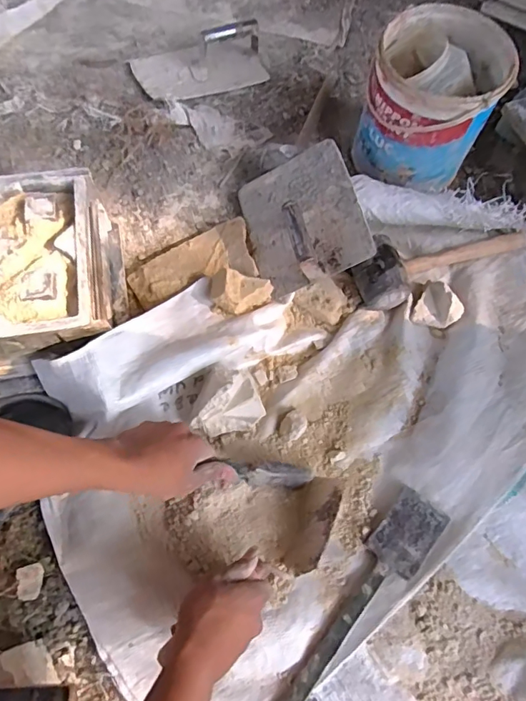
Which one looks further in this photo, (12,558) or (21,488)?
(12,558)

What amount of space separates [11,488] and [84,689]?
0.870ft

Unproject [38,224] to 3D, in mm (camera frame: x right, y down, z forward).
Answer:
(-279, -157, 600)

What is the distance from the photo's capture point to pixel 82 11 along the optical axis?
3.167ft

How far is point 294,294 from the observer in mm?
702

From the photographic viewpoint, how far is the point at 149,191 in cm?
78.7

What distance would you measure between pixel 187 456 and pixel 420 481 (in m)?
0.296

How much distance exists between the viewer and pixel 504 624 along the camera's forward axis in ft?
1.803

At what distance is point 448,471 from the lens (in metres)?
0.608

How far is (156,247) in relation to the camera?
0.741 m

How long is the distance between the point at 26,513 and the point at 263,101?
758 millimetres

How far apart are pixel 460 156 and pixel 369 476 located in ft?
1.612

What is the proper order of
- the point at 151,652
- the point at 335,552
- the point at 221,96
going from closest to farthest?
the point at 151,652 → the point at 335,552 → the point at 221,96

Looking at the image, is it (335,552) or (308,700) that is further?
(335,552)

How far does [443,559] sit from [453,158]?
0.556 m

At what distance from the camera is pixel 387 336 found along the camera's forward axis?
0.700m

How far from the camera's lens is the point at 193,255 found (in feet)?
2.323

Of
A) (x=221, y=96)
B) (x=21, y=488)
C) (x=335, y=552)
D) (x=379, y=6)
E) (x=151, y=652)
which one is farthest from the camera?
(x=379, y=6)

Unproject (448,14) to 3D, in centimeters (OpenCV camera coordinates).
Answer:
(26.1, -47.3, 69.8)

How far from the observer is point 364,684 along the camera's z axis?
513 millimetres

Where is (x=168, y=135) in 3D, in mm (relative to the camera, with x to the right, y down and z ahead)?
(-161, -364, 824)

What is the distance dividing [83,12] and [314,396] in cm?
90.0

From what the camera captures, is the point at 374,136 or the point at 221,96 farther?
the point at 221,96
